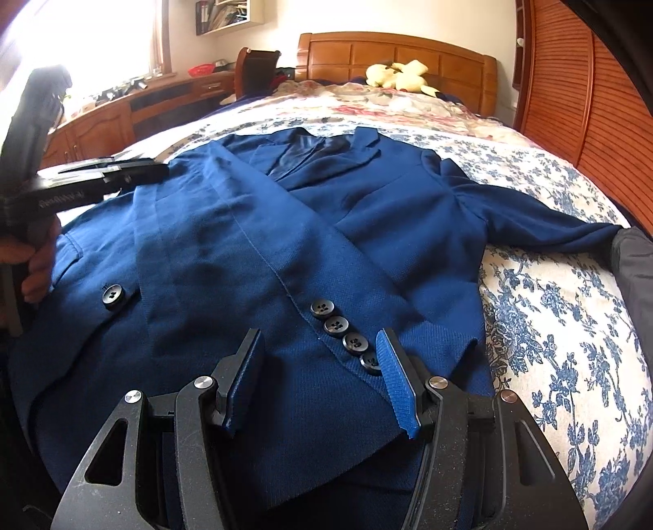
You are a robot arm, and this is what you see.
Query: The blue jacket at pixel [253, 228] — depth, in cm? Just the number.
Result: 20
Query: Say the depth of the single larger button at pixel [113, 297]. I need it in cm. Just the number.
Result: 13
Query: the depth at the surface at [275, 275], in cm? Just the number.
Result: 16
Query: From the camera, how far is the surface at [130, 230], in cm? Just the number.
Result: 20
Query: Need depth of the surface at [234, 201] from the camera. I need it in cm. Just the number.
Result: 23
